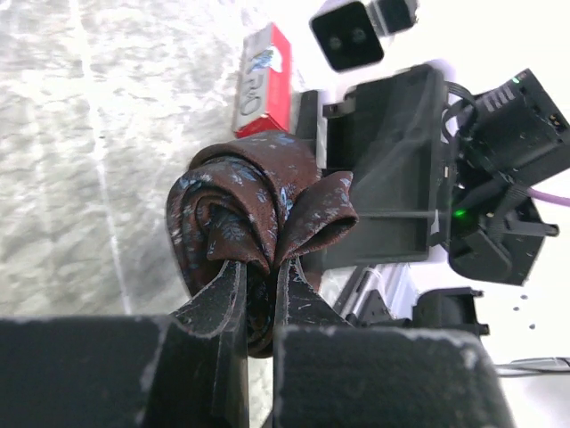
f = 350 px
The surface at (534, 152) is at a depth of 22.4 cm.
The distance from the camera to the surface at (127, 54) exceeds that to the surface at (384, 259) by 13.6 cm.
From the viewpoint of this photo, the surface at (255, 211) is 12.3 cm away.
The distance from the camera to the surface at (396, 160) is 17.9 cm.
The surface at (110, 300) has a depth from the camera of 22.9 cm.
